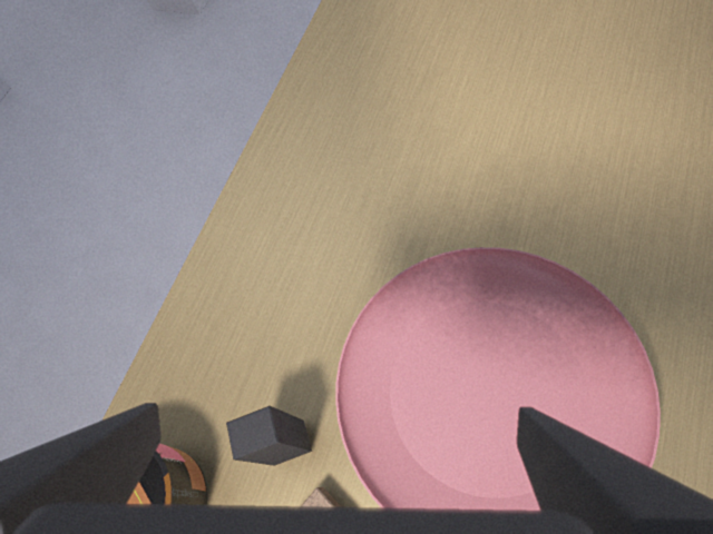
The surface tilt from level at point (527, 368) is 0 deg.
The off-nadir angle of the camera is 27 deg.
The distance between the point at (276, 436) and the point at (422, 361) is 11 centimetres.
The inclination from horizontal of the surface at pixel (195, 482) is 86 deg.
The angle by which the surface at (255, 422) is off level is 0 deg.
